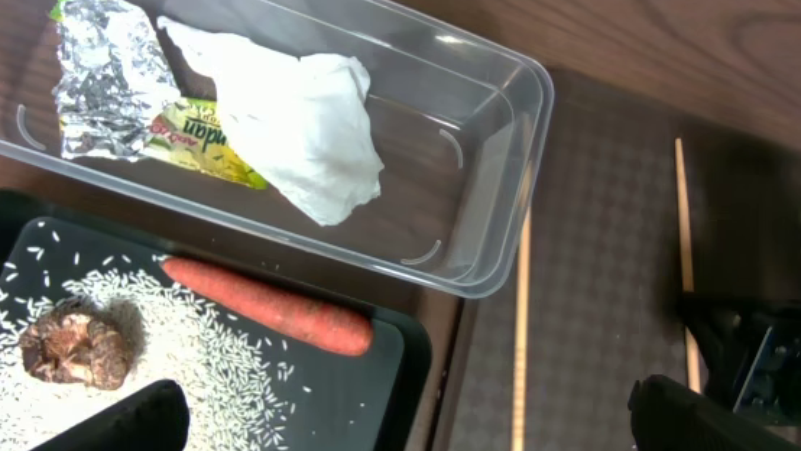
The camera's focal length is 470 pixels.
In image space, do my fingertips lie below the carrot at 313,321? Yes.
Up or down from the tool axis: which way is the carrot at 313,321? Down.
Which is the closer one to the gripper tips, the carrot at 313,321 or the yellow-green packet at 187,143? The carrot.
